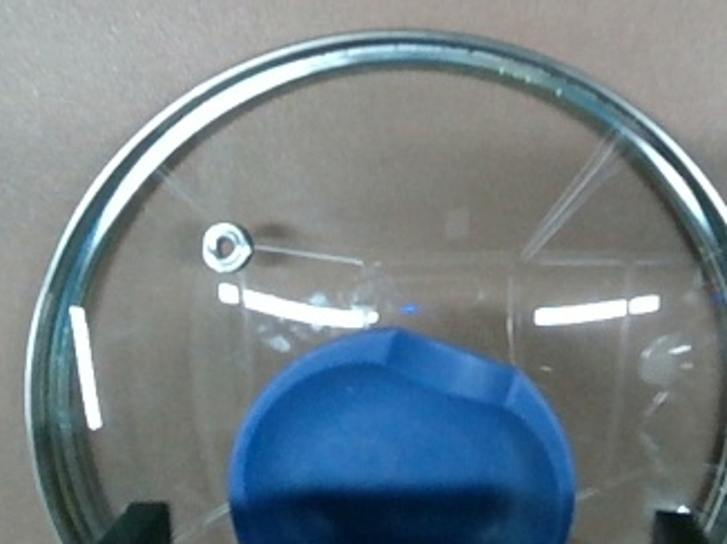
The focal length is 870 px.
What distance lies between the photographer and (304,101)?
0.660 feet

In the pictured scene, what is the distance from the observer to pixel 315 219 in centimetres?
20.6

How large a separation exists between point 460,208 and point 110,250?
0.271 feet

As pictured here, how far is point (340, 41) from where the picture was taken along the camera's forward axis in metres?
0.196

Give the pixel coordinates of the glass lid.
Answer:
(413, 161)

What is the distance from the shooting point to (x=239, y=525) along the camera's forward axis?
0.538 feet

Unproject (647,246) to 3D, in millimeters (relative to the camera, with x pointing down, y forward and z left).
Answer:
(-6, 200, -68)

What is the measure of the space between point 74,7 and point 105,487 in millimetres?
114

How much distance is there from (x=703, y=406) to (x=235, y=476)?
11.5cm

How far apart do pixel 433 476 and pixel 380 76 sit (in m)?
0.091

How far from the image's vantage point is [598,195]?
0.654 ft

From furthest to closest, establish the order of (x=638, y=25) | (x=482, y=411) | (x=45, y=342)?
1. (x=45, y=342)
2. (x=638, y=25)
3. (x=482, y=411)

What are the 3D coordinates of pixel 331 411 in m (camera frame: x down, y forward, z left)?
(0.025, 0.161, 0.006)

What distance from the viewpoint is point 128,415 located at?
216 mm

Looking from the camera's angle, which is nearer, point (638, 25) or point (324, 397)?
point (324, 397)

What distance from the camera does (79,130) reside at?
20.6cm

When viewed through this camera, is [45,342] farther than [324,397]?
Yes

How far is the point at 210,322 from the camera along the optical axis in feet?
0.694
